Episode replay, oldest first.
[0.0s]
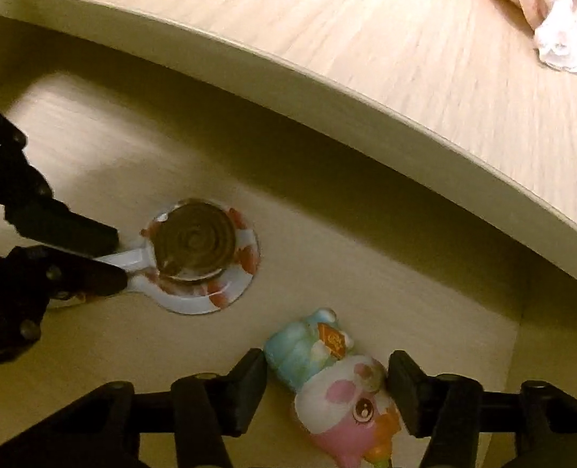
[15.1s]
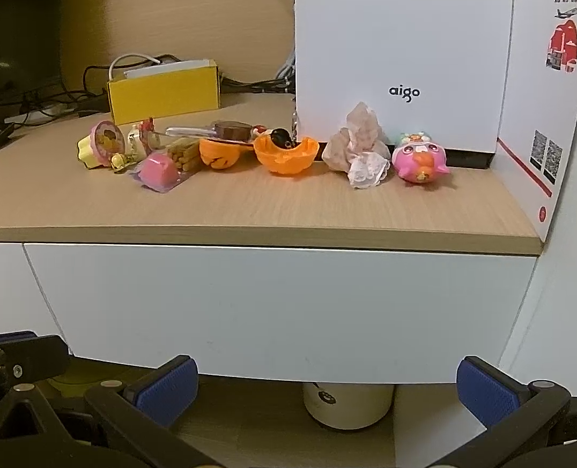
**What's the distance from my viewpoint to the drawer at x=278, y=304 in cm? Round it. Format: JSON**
{"value_cm": 32}

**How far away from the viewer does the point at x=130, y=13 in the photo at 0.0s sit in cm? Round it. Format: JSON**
{"value_cm": 9}

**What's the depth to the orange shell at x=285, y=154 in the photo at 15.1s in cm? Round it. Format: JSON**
{"value_cm": 35}

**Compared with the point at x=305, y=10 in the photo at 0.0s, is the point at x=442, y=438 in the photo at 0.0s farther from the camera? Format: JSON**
{"value": false}

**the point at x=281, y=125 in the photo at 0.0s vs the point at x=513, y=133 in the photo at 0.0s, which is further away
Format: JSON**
{"value": "point at x=281, y=125 in the photo at 0.0s"}

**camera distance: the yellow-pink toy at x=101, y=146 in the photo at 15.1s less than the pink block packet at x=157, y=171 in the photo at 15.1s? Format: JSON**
{"value": false}

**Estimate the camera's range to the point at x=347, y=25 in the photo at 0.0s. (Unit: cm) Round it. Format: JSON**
{"value_cm": 10}

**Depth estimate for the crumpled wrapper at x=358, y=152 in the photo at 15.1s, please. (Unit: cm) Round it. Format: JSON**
{"value_cm": 34}

